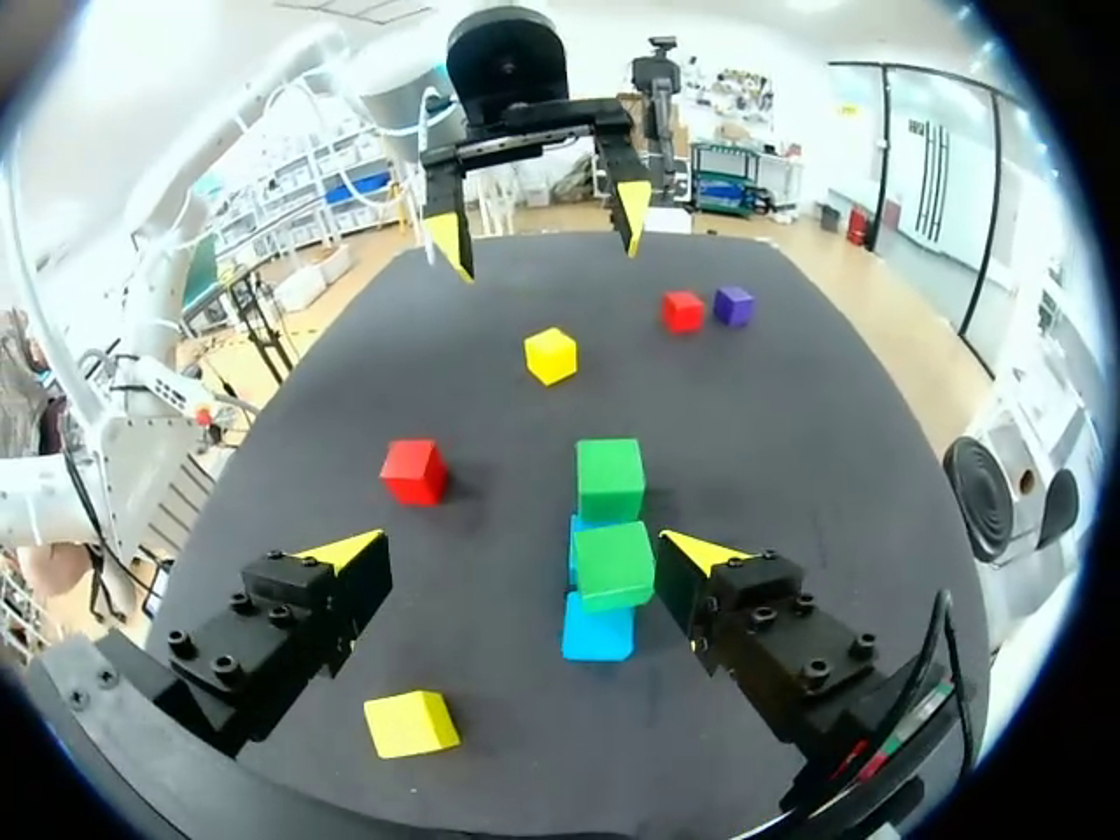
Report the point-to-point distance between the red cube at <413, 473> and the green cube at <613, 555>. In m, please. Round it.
around 0.13 m

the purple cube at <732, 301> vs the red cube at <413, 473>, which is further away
the purple cube

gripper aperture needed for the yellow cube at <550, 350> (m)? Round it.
around 0.04 m

